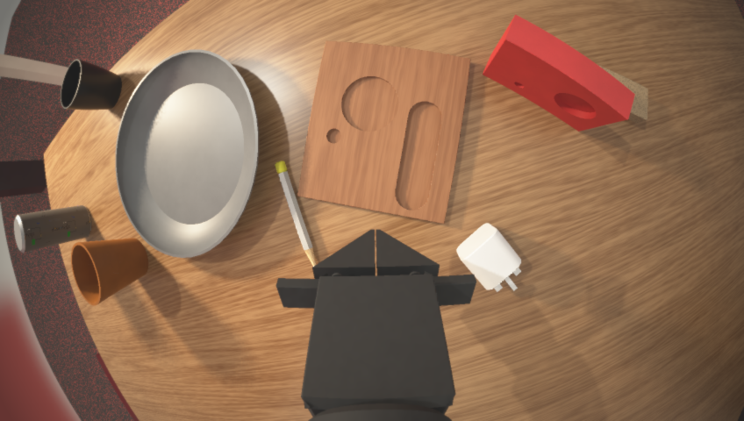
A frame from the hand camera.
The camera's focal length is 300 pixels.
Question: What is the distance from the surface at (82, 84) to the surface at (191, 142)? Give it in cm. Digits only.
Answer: 18.8

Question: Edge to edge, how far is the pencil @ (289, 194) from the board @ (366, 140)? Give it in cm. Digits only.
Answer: 0.3

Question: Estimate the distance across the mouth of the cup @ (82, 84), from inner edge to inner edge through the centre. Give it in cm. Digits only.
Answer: 6.3

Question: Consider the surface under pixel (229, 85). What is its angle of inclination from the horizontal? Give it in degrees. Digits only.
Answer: 33

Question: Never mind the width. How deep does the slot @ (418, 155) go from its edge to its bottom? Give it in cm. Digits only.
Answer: 0.5

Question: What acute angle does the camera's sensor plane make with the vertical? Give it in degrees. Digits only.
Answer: 79

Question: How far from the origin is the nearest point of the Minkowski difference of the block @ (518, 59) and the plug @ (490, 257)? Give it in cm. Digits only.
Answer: 11.7

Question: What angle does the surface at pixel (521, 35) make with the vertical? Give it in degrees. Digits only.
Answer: 90

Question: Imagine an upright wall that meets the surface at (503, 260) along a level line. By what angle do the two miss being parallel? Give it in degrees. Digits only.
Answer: 89

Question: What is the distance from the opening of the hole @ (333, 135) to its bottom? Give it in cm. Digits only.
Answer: 0.4

